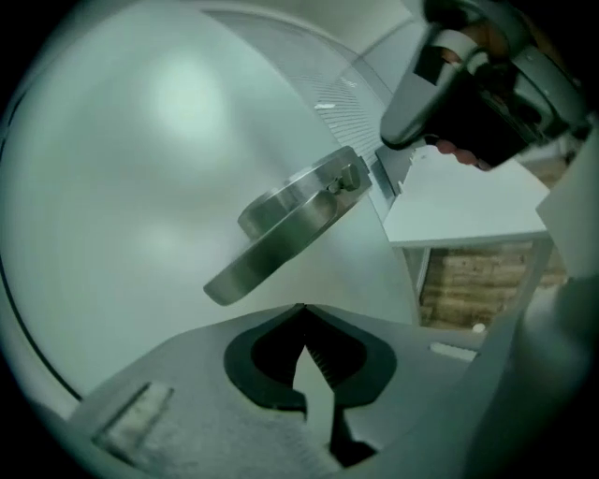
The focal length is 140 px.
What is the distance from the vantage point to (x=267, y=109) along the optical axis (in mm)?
292

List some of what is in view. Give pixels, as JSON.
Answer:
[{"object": "steel lever handle", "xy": [282, 239]}]

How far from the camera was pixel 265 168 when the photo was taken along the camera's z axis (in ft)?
0.969

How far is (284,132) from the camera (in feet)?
1.030

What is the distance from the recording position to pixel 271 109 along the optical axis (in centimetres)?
29.8

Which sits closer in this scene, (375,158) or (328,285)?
(328,285)

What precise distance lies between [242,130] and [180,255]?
299 mm

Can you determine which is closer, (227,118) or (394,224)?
(227,118)

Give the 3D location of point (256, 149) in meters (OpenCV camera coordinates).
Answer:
(-0.101, -0.203, 0.286)

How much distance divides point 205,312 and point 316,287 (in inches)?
9.81

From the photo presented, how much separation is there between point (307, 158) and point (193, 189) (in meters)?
0.278

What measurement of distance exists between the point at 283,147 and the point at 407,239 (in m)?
0.425

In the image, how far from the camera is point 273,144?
0.304 m

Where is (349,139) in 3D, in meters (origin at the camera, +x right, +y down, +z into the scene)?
(0.189, -0.381, 0.471)

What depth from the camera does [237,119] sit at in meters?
0.262

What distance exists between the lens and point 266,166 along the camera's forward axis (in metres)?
0.297

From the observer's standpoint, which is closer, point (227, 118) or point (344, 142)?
point (227, 118)

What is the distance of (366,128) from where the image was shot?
1.876ft
